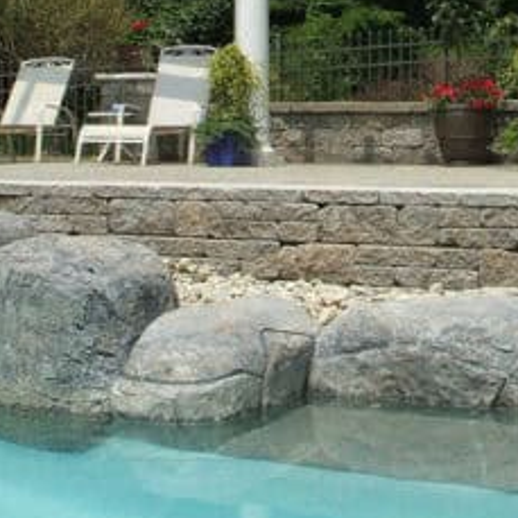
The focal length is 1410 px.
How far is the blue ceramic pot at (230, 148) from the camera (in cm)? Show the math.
Edge pixels: (203, 151), (252, 151)
Physical size ≈ 36.4 cm
Size in pixels = 252 − 203 = 49 px
Distance from the camera = focal length × physical size ÷ size in pixels = 1410 × 36.4 ÷ 49 = 1047.4 cm
